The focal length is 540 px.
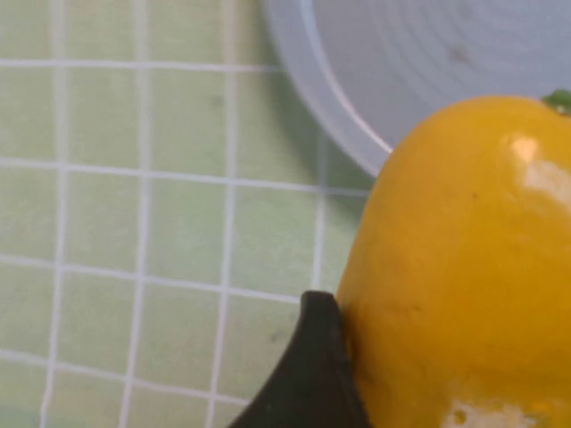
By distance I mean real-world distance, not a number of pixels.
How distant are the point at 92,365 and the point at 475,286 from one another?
20.5 centimetres

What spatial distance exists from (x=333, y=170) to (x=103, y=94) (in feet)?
0.357

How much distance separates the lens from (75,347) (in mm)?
249

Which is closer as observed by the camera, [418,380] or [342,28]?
[418,380]

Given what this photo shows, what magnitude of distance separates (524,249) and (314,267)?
0.137 meters

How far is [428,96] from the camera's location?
0.204 metres

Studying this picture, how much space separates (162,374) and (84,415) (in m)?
0.044

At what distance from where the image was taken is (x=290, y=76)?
0.213m

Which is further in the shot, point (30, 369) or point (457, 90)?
point (30, 369)

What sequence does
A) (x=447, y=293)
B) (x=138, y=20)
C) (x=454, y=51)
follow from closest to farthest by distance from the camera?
(x=447, y=293)
(x=454, y=51)
(x=138, y=20)

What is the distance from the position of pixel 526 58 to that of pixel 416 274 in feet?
0.454

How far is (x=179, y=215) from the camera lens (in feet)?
0.768

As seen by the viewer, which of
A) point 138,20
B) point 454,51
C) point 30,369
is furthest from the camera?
point 30,369

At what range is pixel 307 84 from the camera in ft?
0.702

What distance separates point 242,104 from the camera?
0.223m

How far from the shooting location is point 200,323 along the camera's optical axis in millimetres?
234

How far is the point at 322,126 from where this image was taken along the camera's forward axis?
0.696 ft

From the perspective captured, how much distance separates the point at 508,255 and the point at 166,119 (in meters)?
0.177

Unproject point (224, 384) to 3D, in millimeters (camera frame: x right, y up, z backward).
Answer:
(-25, -70, -232)

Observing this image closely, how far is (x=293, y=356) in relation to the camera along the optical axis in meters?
0.084

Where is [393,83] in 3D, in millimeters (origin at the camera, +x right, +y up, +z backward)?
(43, 53, -208)

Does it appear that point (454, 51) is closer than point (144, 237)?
Yes

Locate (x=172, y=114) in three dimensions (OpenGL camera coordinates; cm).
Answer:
(-4.7, 4.6, -23.3)
